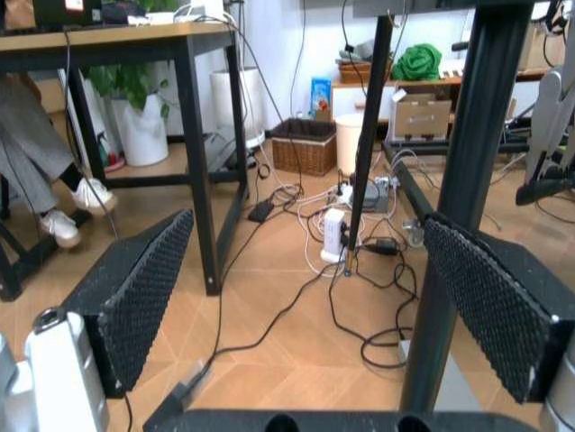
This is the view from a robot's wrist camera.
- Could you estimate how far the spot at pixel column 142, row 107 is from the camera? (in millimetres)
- That's 2108 millimetres.
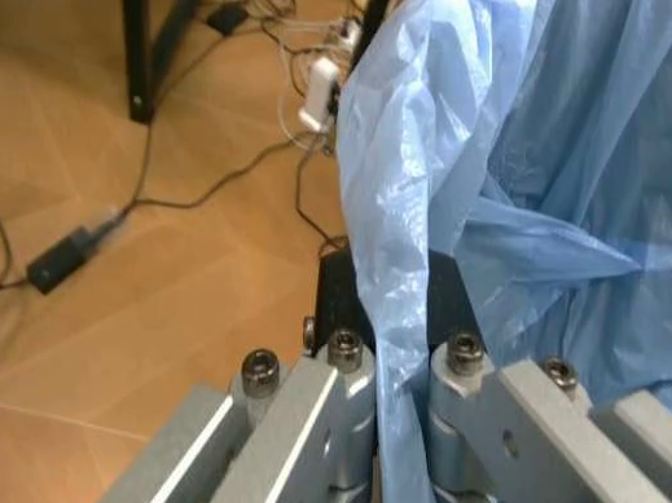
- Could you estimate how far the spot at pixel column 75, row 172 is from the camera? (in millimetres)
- That's 1021 millimetres.
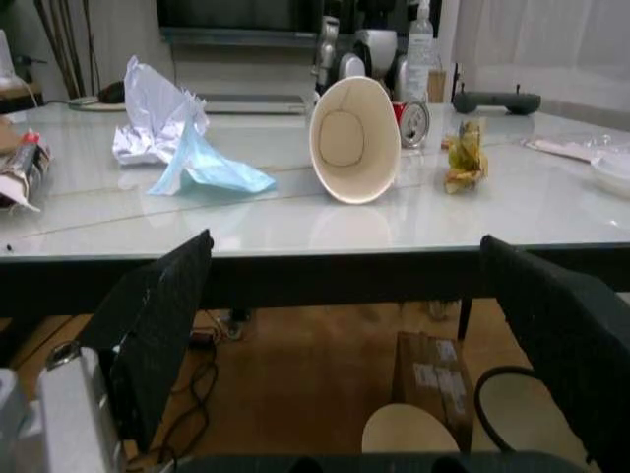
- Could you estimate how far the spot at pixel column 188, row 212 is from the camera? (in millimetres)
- That's 284 millimetres.
